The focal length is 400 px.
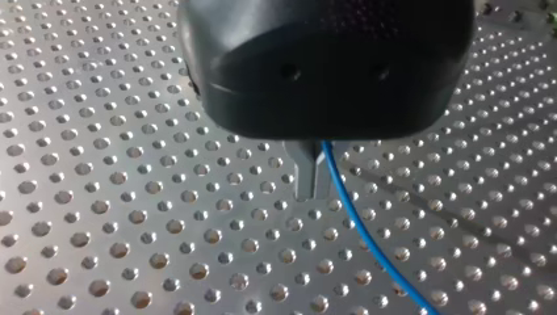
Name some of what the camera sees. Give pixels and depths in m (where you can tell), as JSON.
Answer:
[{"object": "bench", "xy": [99, 217], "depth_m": 0.206}, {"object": "blue cable", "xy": [371, 244]}]

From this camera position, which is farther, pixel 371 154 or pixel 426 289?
pixel 371 154

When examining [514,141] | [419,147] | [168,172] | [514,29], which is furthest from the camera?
[514,29]

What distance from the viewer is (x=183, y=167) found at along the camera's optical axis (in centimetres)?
23.3

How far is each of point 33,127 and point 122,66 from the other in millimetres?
72

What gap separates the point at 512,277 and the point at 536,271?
17 millimetres

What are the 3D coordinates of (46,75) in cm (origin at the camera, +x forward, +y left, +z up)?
(26.5, 15.6, 6.3)

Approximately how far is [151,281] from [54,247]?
5.1 cm

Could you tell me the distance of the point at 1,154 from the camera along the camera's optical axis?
0.722 ft

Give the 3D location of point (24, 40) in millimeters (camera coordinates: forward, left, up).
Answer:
(281, 182, 92)

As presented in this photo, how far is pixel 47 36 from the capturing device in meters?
0.289

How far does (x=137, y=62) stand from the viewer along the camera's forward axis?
283mm

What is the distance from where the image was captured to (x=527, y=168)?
275mm

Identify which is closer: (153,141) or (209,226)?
(209,226)

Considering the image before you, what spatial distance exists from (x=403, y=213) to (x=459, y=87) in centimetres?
14.3

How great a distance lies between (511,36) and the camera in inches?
15.19

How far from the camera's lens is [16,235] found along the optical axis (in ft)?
0.637

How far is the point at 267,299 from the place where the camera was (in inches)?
7.57
